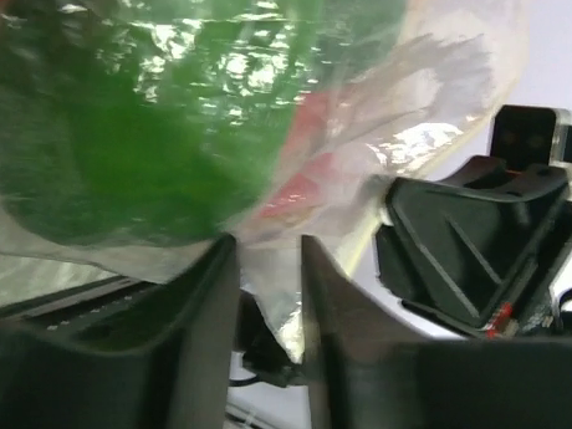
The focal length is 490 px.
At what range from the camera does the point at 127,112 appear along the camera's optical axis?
0.095 meters

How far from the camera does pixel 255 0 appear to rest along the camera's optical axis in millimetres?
98

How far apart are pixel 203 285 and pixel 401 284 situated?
0.544 feet

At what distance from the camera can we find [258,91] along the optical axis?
0.361ft

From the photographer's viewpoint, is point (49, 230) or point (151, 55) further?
point (49, 230)

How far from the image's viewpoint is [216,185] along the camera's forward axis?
0.117 metres

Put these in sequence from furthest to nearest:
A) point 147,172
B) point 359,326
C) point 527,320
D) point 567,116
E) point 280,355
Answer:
point 280,355 → point 567,116 → point 527,320 → point 147,172 → point 359,326

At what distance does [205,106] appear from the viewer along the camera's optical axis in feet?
0.336

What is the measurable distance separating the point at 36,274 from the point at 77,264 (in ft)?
0.109

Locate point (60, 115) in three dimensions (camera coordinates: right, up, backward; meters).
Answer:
(-0.044, 0.019, -0.094)

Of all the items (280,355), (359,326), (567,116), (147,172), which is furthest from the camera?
(280,355)

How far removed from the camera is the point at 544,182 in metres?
0.246

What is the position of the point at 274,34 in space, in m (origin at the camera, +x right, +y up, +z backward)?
(-0.003, 0.040, -0.105)

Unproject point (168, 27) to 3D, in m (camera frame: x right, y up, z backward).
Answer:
(-0.022, 0.035, -0.091)

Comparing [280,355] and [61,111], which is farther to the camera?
[280,355]

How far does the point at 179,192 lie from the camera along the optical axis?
0.370 ft

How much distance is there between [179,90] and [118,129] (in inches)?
0.58

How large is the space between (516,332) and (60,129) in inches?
8.64

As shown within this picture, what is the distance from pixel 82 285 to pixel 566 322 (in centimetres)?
28.5

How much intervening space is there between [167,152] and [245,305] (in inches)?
16.77

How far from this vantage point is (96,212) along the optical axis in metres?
0.109

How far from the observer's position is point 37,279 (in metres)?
0.255

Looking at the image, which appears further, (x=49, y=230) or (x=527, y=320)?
(x=527, y=320)
